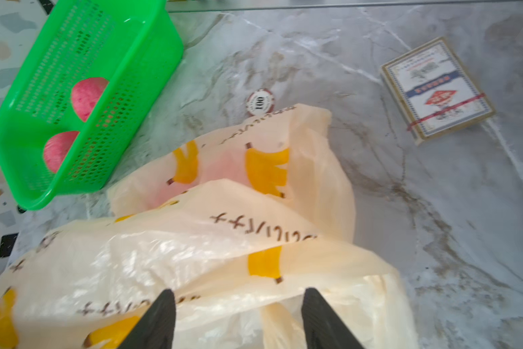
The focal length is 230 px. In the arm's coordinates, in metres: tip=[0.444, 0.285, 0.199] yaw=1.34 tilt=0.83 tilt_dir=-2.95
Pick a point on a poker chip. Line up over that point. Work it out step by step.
Poker chip: at (261, 99)
Spot straight below the gripper: (273, 282)
Gap right in the image ≈ -0.046 m
Gap up in the image ≈ 0.200 m
Image right, in the arm's axes = (cos(yaw), sin(yaw)) = (cos(1.34), sin(1.34)) = (0.229, 0.973)
Image up, in the arm's axes = (-sin(yaw), cos(yaw)) = (-0.973, 0.229)
Move = gap right × image right + gap up × image up = -0.046 × (0.229, 0.973) + 0.200 × (-0.973, 0.229) = (-0.205, 0.001) m
Target = tip + move = (0.444, 0.285) + (-0.205, 0.001) = (0.239, 0.286) m
Length of the move = √((-0.205)² + 0.001²) = 0.205 m
Lined up before the move (within 0.02 m)? 0.205 ≥ 0.02, so no
